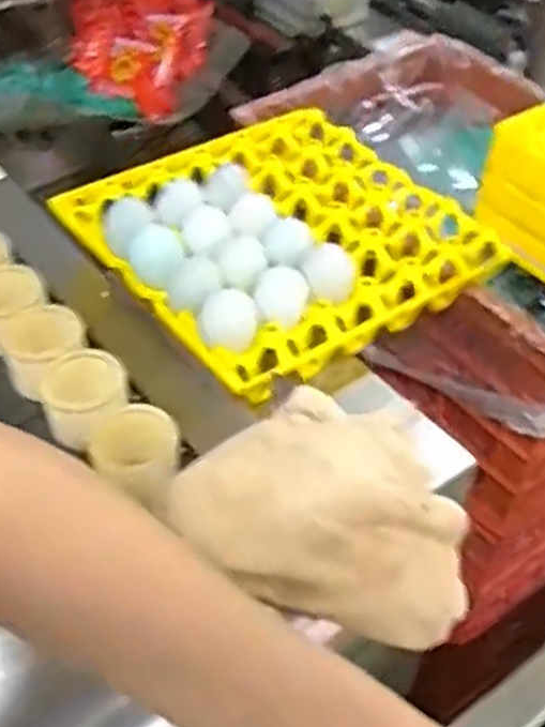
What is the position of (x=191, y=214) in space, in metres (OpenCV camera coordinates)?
(-0.068, -0.123, 0.730)

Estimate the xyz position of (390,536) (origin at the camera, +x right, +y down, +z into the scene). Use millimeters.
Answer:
(69, 102, 495)

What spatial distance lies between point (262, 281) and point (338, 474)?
219 millimetres

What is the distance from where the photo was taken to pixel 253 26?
1773 millimetres

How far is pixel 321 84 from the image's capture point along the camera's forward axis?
96.8 cm

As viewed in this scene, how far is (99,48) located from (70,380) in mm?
1333

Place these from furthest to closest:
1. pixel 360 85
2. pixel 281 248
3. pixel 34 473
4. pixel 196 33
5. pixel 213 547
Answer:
pixel 196 33 > pixel 360 85 > pixel 281 248 > pixel 213 547 > pixel 34 473

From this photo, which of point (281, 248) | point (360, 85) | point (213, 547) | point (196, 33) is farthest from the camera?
point (196, 33)

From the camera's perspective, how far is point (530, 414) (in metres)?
0.72

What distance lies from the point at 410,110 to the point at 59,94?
989 millimetres

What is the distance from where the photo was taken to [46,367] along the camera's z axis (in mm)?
649

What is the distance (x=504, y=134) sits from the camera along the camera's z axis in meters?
0.72

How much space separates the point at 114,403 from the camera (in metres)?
0.62

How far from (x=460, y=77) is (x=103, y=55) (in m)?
0.97

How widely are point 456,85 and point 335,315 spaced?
50.6 centimetres

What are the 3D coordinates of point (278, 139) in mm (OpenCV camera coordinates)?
(6, -216, 856)

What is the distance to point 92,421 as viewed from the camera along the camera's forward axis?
2.032 feet

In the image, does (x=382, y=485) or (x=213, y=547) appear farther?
(x=382, y=485)

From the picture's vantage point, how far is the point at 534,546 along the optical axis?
0.99 meters

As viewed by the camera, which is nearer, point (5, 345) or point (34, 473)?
point (34, 473)

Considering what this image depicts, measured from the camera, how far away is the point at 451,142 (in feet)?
3.10

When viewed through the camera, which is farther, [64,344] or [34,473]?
[64,344]

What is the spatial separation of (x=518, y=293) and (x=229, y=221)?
27.7cm
